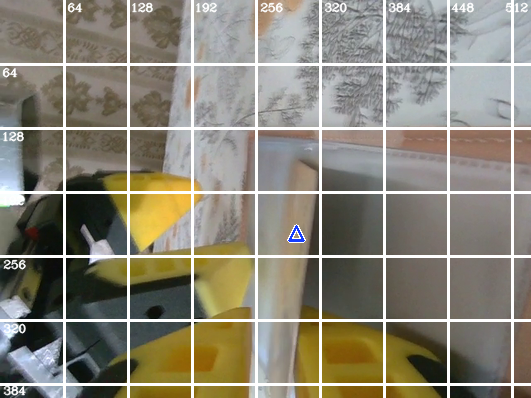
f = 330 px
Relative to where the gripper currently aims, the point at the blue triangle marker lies 0.9 centimetres to the right and 1.5 centimetres up.
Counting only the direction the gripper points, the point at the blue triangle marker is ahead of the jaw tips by 2.5 centimetres.
